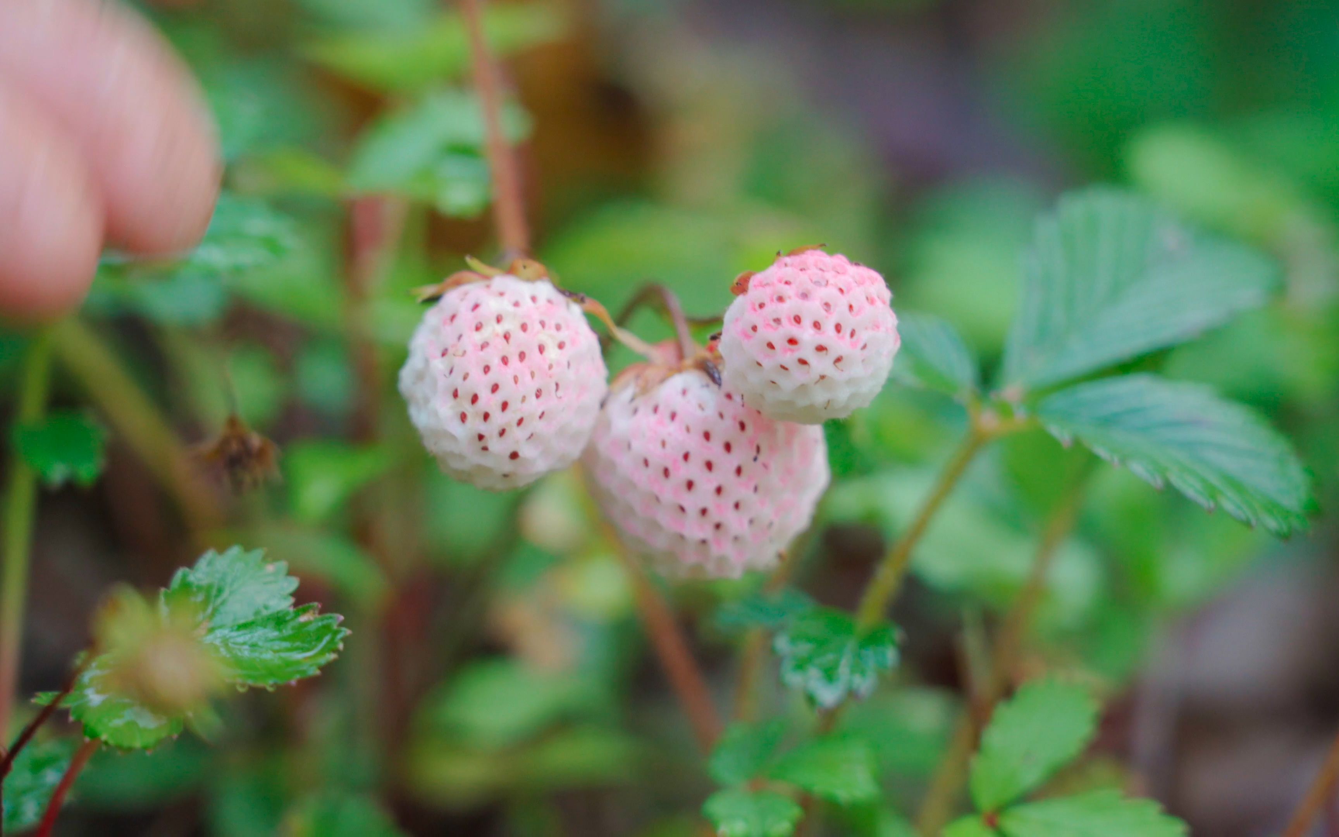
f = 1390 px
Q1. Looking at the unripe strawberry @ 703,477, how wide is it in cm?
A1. 1.5

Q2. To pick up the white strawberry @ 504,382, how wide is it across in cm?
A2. 1.3

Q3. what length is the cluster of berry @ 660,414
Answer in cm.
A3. 3.0

